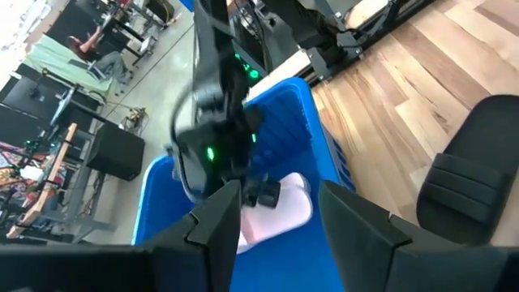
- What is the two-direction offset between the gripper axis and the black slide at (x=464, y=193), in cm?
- right 27.3 cm and down 12.8 cm
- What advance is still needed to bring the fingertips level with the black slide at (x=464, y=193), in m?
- about 0.224 m
